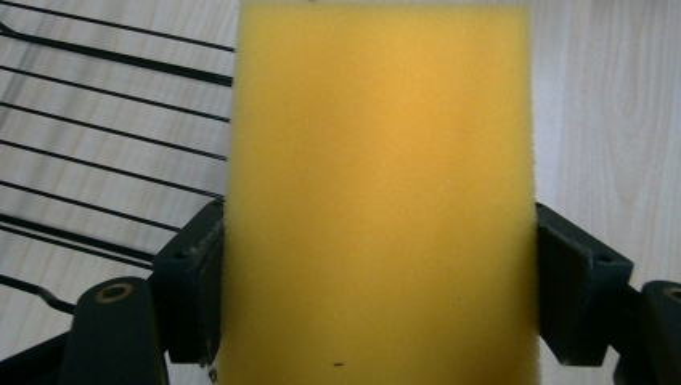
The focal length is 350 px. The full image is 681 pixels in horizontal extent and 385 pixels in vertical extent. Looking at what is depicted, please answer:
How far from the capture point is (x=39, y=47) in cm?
20.9

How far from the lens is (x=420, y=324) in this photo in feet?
0.231

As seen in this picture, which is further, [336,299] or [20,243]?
[20,243]

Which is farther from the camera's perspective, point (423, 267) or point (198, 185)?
point (198, 185)

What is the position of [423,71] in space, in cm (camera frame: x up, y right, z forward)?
(2.5, 1.7, 7.0)

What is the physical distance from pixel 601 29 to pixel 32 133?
334 millimetres

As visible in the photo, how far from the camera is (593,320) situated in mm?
68

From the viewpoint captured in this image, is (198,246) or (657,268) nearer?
(198,246)

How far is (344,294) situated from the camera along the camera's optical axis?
70 millimetres

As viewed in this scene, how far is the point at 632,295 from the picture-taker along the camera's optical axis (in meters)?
0.066

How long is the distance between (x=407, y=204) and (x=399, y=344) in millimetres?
28

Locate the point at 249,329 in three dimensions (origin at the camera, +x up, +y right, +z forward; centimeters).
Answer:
(-2.9, -1.9, 7.3)

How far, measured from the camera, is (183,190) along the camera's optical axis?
18.7 cm

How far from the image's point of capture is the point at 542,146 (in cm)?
18.9

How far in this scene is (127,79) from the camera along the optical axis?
0.202 m

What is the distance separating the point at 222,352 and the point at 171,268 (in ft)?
0.078

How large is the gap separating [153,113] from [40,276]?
10.2 cm

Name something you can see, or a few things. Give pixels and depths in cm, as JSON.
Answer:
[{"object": "sponge", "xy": [378, 193], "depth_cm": 7.0}]
